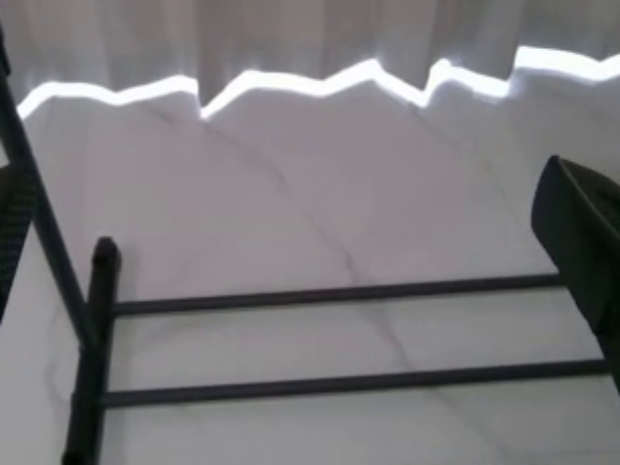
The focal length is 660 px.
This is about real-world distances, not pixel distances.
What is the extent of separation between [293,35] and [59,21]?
1.509 feet

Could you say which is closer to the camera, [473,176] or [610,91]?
[473,176]

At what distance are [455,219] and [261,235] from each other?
31.5cm

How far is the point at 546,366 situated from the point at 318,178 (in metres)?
0.470

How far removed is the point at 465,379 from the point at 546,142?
1.803 ft

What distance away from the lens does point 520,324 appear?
94.3cm

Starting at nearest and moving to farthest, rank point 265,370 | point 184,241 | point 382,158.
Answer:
1. point 265,370
2. point 184,241
3. point 382,158

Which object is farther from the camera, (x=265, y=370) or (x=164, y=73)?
(x=164, y=73)

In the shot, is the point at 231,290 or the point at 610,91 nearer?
the point at 231,290

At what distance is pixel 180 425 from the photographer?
81.6cm

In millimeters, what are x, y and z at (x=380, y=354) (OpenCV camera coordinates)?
(94, 163, 903)

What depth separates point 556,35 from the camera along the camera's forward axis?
1.368 m

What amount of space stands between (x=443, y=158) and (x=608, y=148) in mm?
298

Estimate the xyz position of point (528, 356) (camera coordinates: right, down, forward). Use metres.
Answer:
(0.286, 0.162, 0.907)

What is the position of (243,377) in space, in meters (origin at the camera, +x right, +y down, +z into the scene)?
(-0.088, 0.190, 0.869)

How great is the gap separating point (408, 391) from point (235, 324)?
249 mm

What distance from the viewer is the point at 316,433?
81.8cm

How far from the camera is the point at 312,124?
1.259 metres

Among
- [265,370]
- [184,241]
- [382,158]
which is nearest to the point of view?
[265,370]

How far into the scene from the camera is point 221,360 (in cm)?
88.4

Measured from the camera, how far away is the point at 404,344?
3.002 ft

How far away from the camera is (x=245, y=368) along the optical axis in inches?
34.48

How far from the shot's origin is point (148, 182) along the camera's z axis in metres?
1.130
